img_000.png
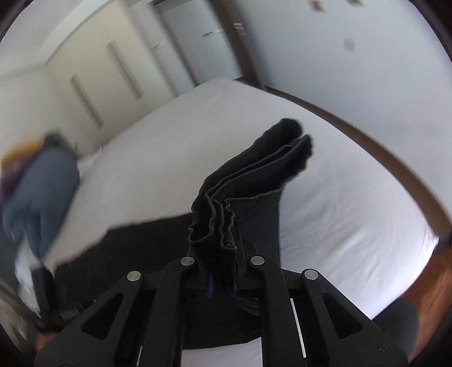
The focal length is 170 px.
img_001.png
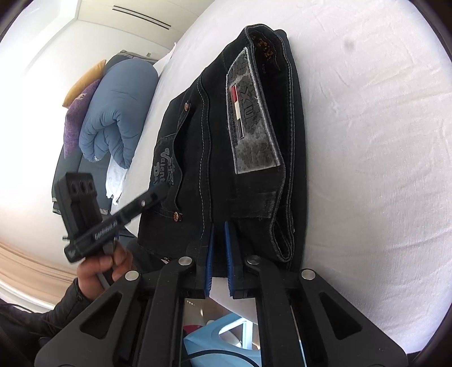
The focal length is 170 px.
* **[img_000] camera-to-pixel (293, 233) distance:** 24.2 cm
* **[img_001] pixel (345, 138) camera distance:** 8.6 cm
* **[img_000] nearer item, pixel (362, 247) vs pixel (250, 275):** pixel (250, 275)
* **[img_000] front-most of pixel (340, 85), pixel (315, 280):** pixel (315, 280)
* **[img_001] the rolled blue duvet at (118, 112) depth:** 71.1 cm
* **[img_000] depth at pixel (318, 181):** 28.5 cm
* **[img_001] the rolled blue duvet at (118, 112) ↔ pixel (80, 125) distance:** 38.8 cm
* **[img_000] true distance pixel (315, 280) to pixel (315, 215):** 21.2 cm
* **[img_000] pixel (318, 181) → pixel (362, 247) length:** 14.9 cm
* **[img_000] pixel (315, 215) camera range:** 24.4 cm
